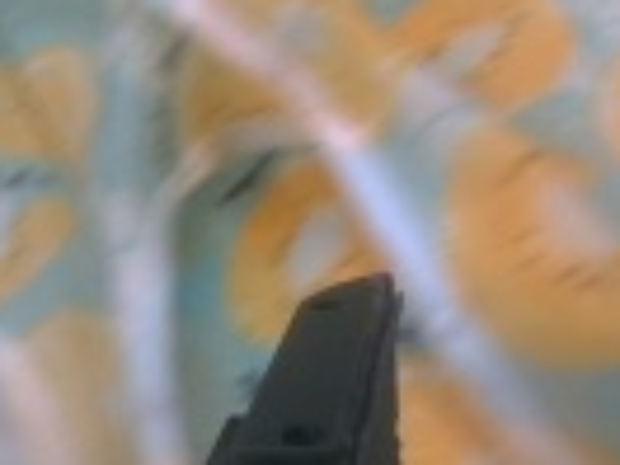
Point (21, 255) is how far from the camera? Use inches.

Roughly 9.1 in from the viewpoint.

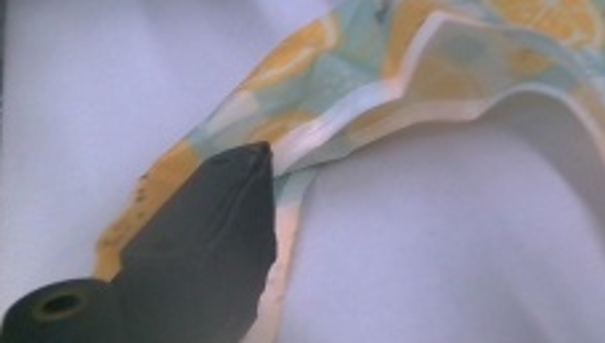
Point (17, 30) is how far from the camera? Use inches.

Roughly 11.8 in from the viewpoint.

